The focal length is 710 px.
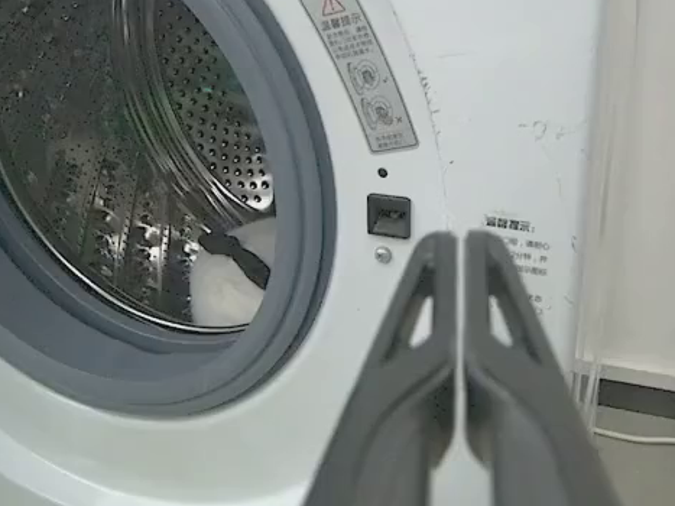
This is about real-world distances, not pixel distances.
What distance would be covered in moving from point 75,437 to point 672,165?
0.66 metres

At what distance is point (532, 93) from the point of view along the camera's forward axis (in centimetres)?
28.0

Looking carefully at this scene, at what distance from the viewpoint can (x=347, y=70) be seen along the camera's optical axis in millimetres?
333

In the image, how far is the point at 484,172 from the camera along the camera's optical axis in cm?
30.3

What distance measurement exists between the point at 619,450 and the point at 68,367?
2.121ft

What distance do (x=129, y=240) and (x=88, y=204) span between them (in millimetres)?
44

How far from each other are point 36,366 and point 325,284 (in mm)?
245

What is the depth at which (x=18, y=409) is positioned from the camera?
554 mm

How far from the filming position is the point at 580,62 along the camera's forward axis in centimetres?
26.7

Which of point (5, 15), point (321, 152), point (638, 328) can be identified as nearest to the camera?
point (321, 152)

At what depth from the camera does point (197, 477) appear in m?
0.50

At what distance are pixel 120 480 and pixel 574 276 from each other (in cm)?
37.3

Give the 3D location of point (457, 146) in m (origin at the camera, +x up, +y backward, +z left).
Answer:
(0.046, -0.303, -0.052)

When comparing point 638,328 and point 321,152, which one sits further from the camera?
point 638,328

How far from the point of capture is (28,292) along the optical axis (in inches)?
22.17

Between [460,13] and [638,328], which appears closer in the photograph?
[460,13]

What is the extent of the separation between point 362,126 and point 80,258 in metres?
0.35

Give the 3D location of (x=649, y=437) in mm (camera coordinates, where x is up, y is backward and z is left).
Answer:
(-235, -865, -394)

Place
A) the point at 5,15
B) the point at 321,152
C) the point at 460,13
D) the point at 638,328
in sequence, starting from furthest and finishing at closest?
1. the point at 638,328
2. the point at 5,15
3. the point at 321,152
4. the point at 460,13

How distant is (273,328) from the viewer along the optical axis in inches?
16.27

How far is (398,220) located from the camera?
0.35m

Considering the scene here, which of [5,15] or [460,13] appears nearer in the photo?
[460,13]

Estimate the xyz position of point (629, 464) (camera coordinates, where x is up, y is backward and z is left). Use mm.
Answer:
(-256, -826, -349)
